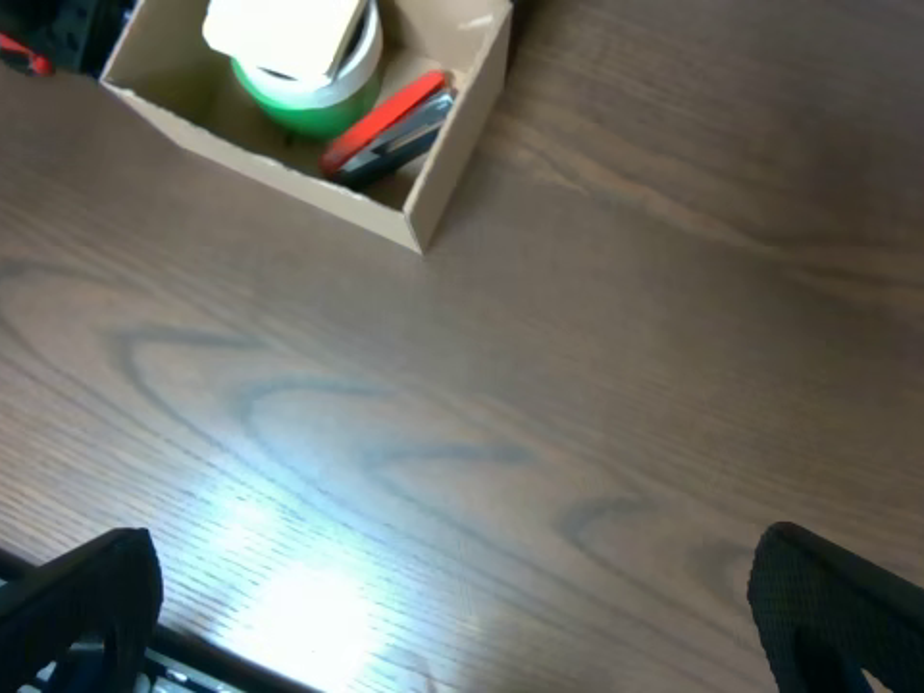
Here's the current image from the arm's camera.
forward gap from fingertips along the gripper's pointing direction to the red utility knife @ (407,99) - 37.0 cm.
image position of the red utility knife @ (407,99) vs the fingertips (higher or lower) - Higher.
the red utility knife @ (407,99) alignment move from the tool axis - Left: 3.1 cm and up: 4.7 cm.
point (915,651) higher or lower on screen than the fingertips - Lower.
